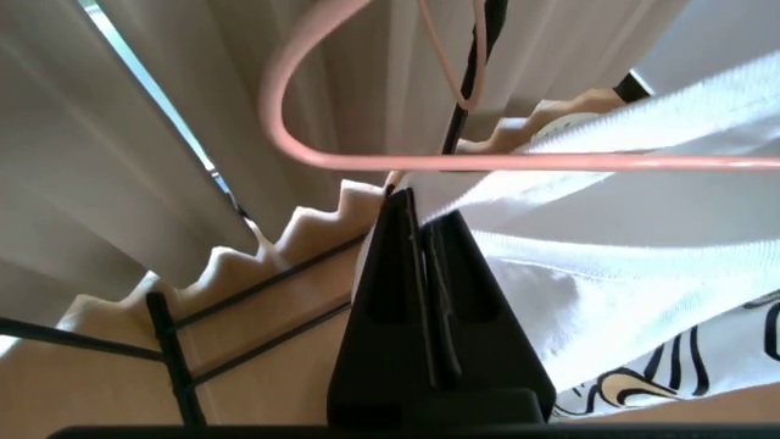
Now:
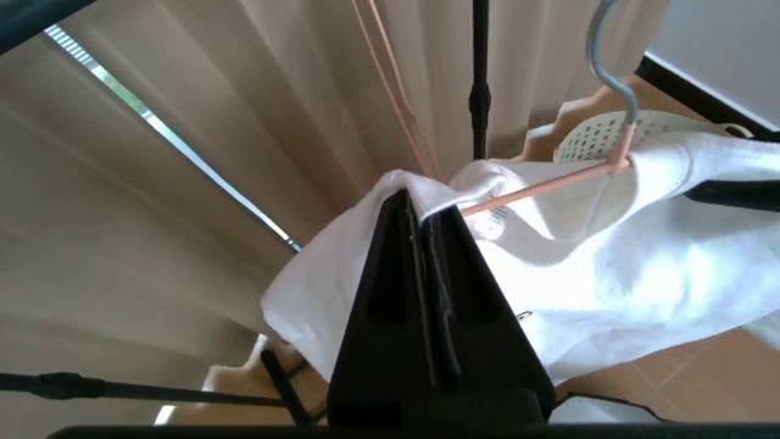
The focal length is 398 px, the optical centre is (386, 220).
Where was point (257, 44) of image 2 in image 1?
out of view
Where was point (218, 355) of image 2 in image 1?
[90, 284]
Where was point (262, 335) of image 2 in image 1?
[152, 274]
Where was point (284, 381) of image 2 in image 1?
[169, 331]
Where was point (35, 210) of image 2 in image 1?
out of view
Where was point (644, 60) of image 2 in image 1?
[626, 78]
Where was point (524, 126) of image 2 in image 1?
[501, 109]
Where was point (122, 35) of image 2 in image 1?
out of view
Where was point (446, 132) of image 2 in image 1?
[422, 85]
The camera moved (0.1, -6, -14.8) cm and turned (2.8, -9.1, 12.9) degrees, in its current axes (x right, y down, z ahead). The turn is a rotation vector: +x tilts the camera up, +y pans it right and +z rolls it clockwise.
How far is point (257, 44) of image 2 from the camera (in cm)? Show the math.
In image 1: out of view, so can't triangulate
Estimated depth ≈ 58.6 cm
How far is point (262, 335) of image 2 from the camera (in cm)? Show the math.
In image 1: (152, 274)
Lens distortion: small
Corrected for the turn = (152, 274) rotated by (-2.8, 9.1, -12.9) degrees = (246, 330)
Disparity in x = 246 - 262 = -16 px
Pixels from centre = 246 - 386 = -140 px
Depth = (focal length · move right - pixels from centre · move ahead) / disparity = (398 · 0.1 - (-140) · (-14.8)) / (-16) = (39.8 - 2072) / (-16) = -2032.2 / (-16) = 127.0 cm
